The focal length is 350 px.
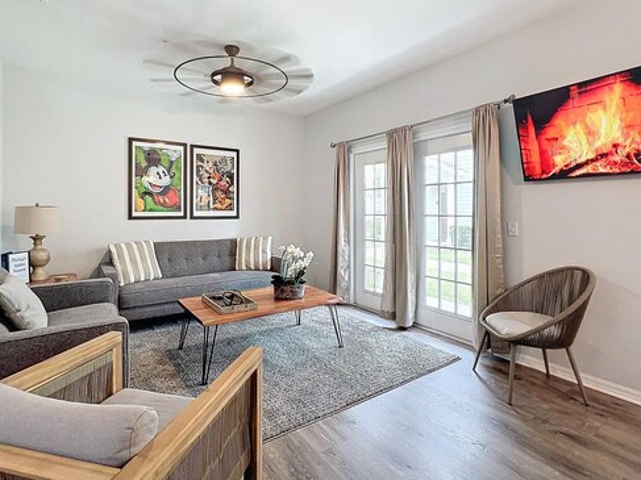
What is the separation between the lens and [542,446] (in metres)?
1.94

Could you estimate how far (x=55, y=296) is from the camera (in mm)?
2773

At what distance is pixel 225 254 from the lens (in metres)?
4.57

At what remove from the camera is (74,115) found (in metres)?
3.71

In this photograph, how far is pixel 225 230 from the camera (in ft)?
15.8

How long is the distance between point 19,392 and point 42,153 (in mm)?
3683

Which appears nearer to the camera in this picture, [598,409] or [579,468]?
[579,468]

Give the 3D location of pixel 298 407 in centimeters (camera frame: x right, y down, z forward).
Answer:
(-15, 102, 226)

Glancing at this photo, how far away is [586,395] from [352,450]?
1.68 m

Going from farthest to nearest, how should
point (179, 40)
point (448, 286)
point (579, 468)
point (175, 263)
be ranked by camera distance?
1. point (175, 263)
2. point (448, 286)
3. point (179, 40)
4. point (579, 468)

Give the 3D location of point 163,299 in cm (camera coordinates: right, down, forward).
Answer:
(-161, 59, 360)

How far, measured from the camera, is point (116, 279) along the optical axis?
3465mm

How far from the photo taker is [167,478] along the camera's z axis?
0.93 meters

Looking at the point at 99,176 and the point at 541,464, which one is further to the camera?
the point at 99,176

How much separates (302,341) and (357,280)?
1.51 m

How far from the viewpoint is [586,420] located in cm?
218

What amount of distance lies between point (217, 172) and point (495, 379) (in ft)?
12.6

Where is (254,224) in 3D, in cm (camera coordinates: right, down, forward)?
(-96, -25, 504)

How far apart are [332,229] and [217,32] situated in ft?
9.21

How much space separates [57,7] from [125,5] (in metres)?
0.50

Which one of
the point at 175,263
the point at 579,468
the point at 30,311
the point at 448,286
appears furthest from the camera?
the point at 175,263

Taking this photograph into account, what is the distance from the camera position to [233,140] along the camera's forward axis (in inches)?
187

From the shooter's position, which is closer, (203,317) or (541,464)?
(541,464)
